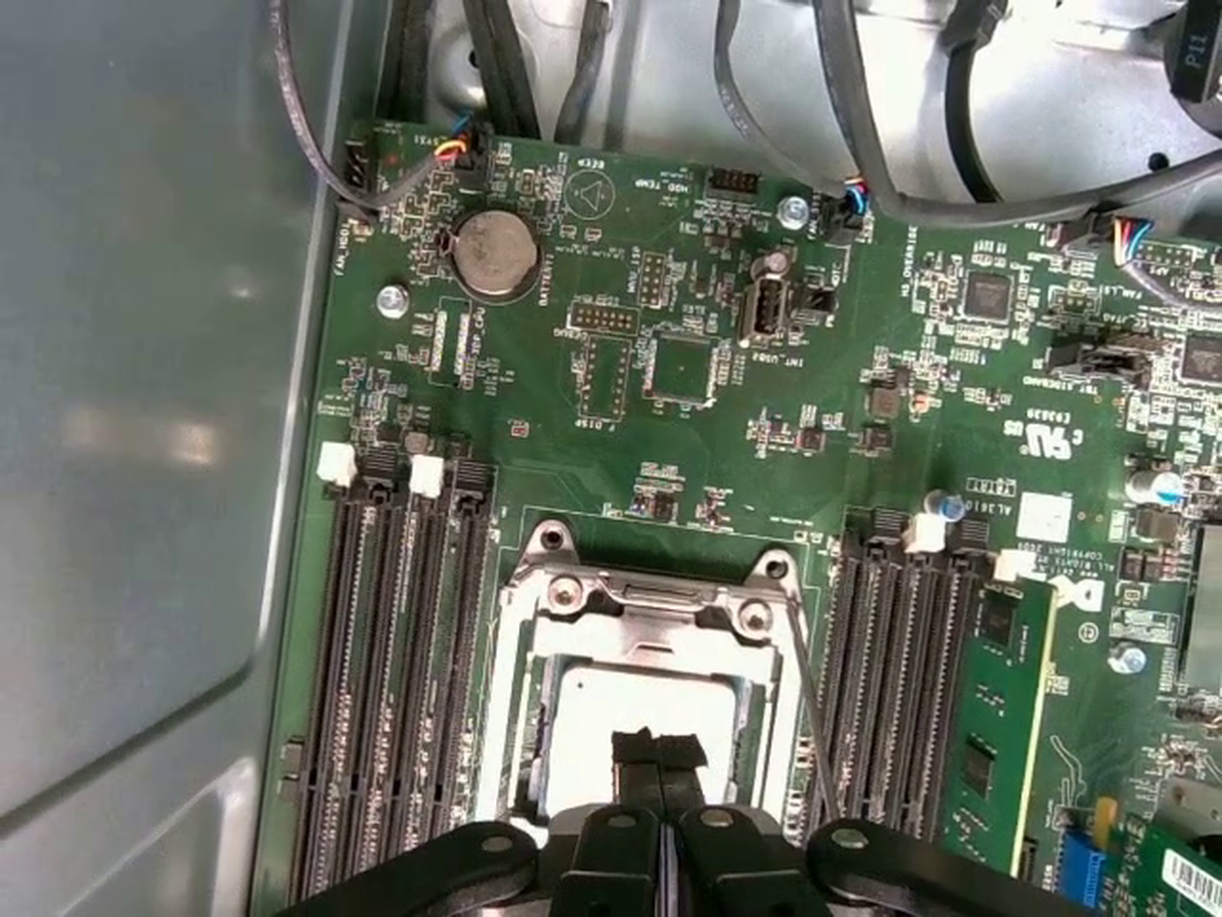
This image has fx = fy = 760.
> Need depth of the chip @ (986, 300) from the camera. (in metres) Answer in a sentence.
In camera coordinates, the chip @ (986, 300) has a depth of 0.188 metres.
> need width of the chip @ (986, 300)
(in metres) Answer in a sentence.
The real-world width of the chip @ (986, 300) is close to 0.012 metres.
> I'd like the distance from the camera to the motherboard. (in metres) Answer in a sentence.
The distance between the camera and the motherboard comes out to 0.187 metres.
